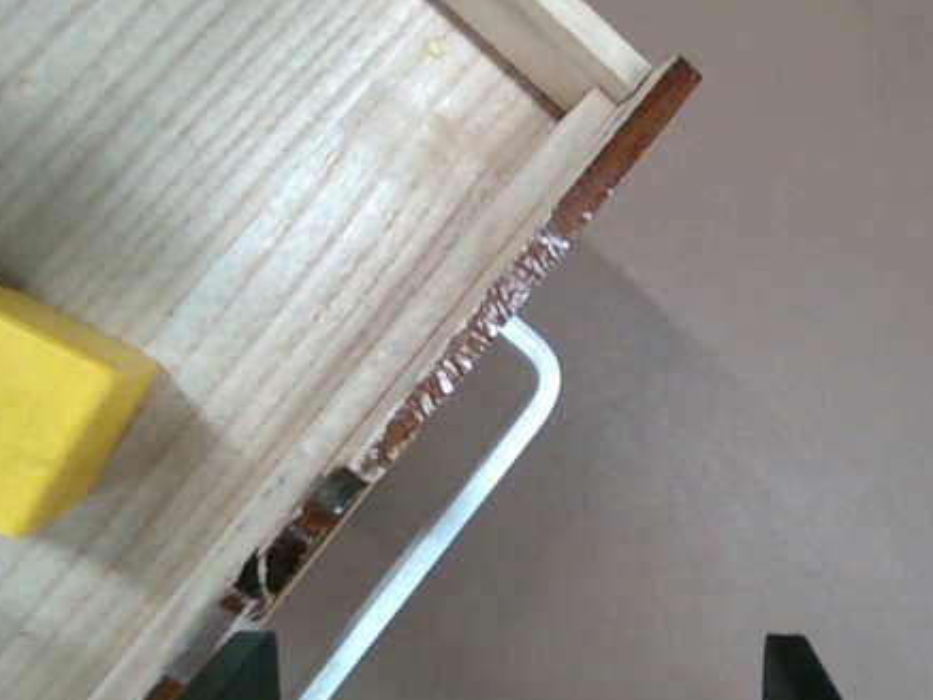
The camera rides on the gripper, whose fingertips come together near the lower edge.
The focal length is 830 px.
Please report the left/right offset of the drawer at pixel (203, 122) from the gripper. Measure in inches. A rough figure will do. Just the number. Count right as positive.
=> -4
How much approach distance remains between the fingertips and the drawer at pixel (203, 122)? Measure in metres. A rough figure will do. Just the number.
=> 0.10
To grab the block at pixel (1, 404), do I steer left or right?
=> left
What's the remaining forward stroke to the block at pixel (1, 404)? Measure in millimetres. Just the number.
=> 41
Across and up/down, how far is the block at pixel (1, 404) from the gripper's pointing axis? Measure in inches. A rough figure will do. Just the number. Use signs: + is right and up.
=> -5, 2
